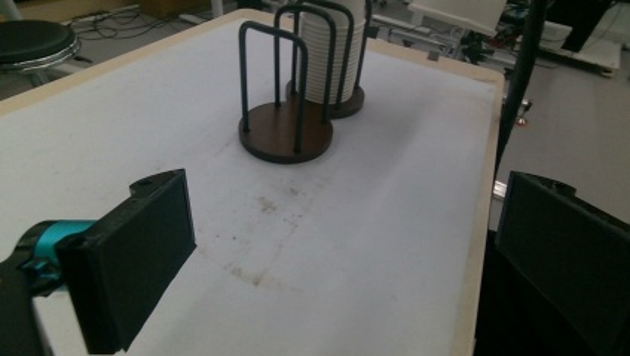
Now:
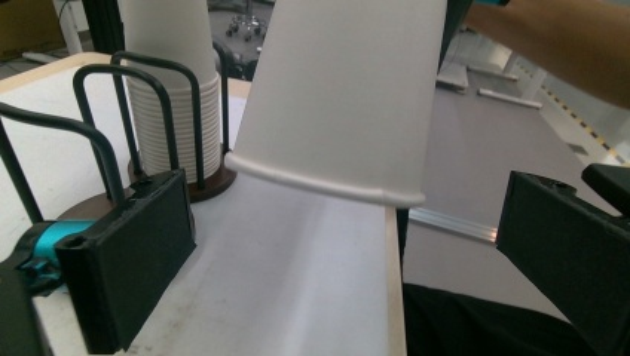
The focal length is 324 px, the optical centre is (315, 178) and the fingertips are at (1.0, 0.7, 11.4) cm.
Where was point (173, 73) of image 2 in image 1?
[338, 13]
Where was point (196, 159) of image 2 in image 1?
[339, 85]
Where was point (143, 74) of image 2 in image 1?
[320, 11]
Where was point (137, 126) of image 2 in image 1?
[301, 56]
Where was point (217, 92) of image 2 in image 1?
[361, 35]
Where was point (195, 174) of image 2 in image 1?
[335, 97]
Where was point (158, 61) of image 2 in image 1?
[329, 4]
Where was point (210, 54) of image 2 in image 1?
[361, 1]
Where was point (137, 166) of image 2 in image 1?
[293, 88]
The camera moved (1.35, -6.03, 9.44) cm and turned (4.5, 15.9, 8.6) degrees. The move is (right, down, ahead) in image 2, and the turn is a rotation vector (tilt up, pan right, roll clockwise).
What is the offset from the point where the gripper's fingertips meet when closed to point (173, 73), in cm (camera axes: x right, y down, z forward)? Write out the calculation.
Match in image 1: (338, 13)
Lens distortion: small
Corrected for the turn = (338, 13) rotated by (-4.5, -15.9, -8.6) degrees = (225, 45)
Parallax in x = 225 − 173 = 52 px
Pixels from centre = 225 − 315 = -90 px
Depth = (focal length × move right − pixels from centre × move ahead) / parallax = (324 × 1.35 − (-90) × 9.44) / 52 = (437.4 − (-849.6)) / 52 = 1287 / 52 = 24.8 cm
Right of the camera = (x − centre x) × depth / focal length = (173 − 315) × 24.8 / 324 = -10.9 cm
Down from the camera = (y − centre y) × depth / focal length = (73 − 178) × 24.8 / 324 = -8.0 cm
Offset = (right, down, depth) − fingertips = (-10.9, -8.0, 24.8) − (1.0, 0.7, 11.4) = (-11.9, -8.7, 13.4) cm
Between the fingers? no
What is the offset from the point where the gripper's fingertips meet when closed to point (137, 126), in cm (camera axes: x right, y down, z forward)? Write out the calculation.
Match in image 1: (301, 56)
Lens distortion: small
Corrected for the turn = (301, 56) rotated by (-4.5, -15.9, -8.6) degrees = (192, 88)
Parallax in x = 192 − 137 = 55 px
Pixels from centre = 192 − 315 = -123 px
Depth = (focal length × move right − pixels from centre × move ahead) / parallax = (324 × 1.35 − (-123) × 9.44) / 55 = (437.4 − (-1161.12)) / 55 = 1598.52 / 55 = 29.1 cm
Right of the camera = (x − centre x) × depth / focal length = (137 − 315) × 29.1 / 324 = -16.0 cm
Down from the camera = (y − centre y) × depth / focal length = (126 − 178) × 29.1 / 324 = -4.7 cm
Offset = (right, down, depth) − fingertips = (-16.0, -4.7, 29.1) − (1.0, 0.7, 11.4) = (-17.0, -5.4, 17.7) cm
Between the fingers? no
